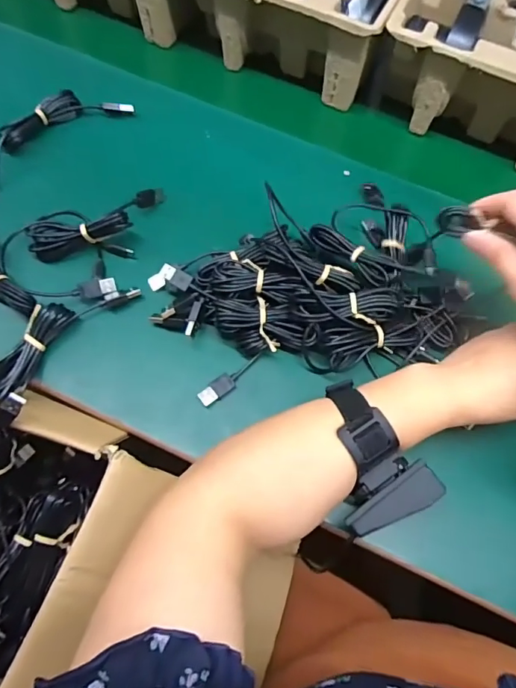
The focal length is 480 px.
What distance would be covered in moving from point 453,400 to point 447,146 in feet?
1.125

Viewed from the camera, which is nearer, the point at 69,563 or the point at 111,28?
the point at 69,563

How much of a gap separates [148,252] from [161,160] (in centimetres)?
10.7

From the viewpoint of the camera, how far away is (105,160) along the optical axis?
1.757 ft

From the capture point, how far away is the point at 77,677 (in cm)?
20.9

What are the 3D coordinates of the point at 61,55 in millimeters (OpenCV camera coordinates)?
(-230, -340, 561)

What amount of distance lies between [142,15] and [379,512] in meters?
0.574

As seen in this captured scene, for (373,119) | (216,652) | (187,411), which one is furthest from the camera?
(373,119)

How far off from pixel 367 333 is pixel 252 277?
0.108 meters

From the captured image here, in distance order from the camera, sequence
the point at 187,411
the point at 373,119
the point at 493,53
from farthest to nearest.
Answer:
the point at 373,119 → the point at 493,53 → the point at 187,411

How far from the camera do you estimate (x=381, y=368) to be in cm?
41.4

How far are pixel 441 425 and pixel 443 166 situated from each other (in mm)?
339

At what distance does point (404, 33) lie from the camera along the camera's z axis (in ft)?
1.429

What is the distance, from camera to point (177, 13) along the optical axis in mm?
534

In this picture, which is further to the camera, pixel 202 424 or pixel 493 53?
pixel 493 53

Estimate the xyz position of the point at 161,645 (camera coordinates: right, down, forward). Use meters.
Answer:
(-0.043, 0.136, 0.225)

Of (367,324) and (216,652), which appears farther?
(367,324)

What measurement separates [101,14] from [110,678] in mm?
691

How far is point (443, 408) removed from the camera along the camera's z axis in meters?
0.333

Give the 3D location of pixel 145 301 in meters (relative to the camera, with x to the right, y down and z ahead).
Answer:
(-0.100, -0.039, 0.432)

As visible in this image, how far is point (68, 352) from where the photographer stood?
0.406m

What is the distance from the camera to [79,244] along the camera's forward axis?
43.7 cm

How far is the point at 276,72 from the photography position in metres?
0.560
